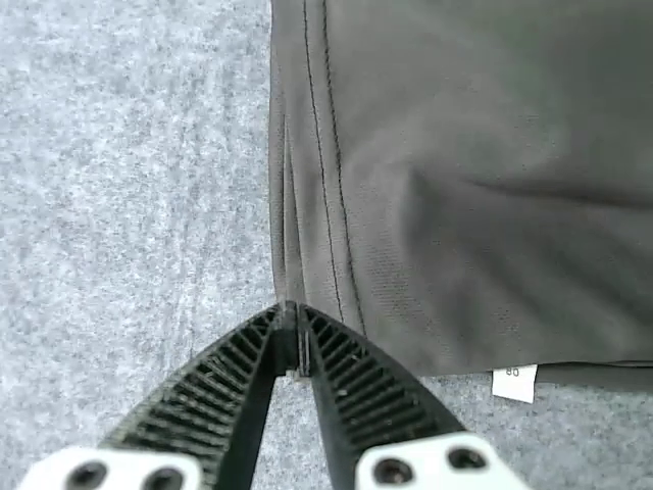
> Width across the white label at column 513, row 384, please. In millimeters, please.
15
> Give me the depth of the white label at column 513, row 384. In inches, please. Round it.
7
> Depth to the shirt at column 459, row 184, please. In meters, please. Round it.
0.15
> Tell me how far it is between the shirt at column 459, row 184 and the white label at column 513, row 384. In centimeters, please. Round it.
8
